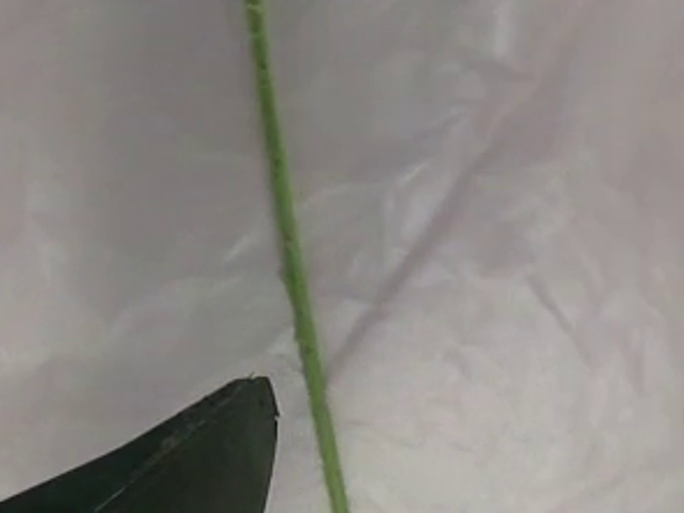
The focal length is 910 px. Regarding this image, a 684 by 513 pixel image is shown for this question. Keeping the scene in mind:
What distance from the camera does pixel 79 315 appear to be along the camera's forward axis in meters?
0.280

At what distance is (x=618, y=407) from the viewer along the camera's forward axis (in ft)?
0.980

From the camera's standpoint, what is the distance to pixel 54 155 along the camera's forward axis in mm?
272

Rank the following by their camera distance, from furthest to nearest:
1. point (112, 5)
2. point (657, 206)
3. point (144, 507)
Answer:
point (657, 206)
point (112, 5)
point (144, 507)

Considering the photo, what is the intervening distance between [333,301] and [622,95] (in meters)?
0.113

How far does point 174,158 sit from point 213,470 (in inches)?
6.53

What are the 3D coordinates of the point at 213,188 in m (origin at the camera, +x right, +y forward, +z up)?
(-0.037, 0.277, 0.020)

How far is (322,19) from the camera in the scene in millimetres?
272

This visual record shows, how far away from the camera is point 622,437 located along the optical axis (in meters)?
0.301

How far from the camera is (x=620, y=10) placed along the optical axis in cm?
27.8

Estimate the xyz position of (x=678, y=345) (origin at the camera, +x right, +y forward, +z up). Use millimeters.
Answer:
(115, 297, -31)

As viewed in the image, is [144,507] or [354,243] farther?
[354,243]

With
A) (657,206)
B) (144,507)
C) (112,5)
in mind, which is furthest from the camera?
(657,206)

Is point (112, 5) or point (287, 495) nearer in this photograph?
point (112, 5)

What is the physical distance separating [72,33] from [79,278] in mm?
70

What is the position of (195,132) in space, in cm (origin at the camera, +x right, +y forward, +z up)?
(-4.2, 27.4, 3.6)

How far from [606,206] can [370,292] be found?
82 millimetres

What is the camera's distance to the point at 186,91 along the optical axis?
27.2 cm

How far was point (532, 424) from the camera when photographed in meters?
0.297

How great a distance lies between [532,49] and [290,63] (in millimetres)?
75

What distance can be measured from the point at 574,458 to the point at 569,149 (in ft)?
0.346

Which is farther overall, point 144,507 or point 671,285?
point 671,285

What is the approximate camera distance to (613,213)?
0.288 m
